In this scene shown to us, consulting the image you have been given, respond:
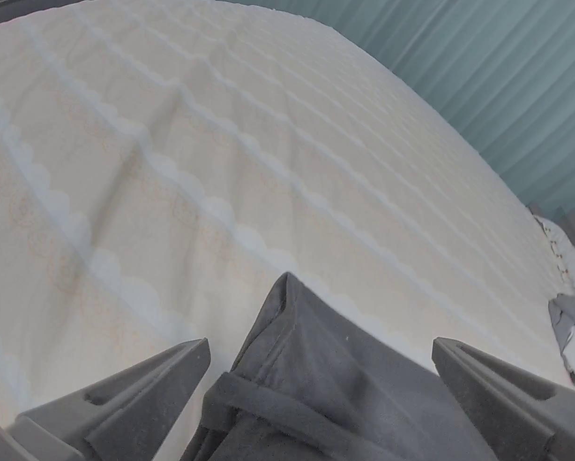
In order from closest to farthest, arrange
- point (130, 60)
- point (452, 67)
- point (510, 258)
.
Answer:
point (130, 60), point (510, 258), point (452, 67)

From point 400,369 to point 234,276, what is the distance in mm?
138

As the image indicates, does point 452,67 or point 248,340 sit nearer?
point 248,340

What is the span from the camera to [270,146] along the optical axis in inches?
9.12

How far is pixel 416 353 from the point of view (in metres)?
0.175

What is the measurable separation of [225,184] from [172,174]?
1.56 inches

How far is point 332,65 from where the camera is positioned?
504 millimetres

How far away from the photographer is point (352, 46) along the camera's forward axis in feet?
2.746

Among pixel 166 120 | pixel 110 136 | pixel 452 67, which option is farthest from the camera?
pixel 452 67

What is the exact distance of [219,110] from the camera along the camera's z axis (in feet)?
0.748

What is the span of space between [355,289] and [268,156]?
142 mm

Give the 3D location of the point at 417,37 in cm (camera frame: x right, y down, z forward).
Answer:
(68.8, -106.9, 99.6)

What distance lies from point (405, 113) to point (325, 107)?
1.213ft

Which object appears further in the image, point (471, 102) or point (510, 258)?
point (471, 102)

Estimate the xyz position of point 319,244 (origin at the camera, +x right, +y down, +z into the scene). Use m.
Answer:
(0.026, 0.011, 0.194)

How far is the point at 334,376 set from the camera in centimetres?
13.4

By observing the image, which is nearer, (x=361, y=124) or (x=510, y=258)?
(x=361, y=124)

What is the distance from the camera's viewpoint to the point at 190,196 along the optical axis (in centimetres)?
16.6

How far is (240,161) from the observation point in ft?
0.666

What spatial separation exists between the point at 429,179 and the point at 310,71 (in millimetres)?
300

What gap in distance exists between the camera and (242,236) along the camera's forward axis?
16.8cm

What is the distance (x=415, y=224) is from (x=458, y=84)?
135.8cm

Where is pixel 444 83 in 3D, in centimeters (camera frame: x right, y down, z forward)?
(86.8, -83.5, 106.5)
